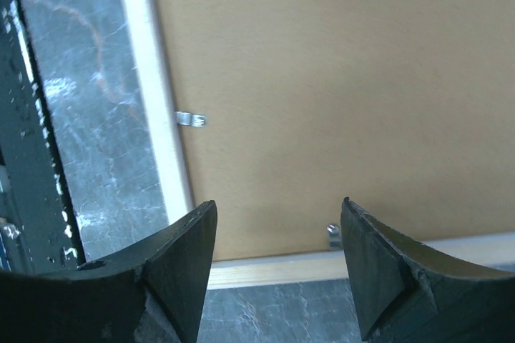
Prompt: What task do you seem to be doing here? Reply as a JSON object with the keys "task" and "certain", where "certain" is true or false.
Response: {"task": "working on the back of a framed panel", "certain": false}

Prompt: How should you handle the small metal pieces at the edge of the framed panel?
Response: Move them gently with your fingertips so that you don't bend them or scratch the frame.

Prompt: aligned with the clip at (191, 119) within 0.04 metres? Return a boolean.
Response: False

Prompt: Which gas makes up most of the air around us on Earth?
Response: Nitrogen

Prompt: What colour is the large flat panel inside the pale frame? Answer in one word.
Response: Brown

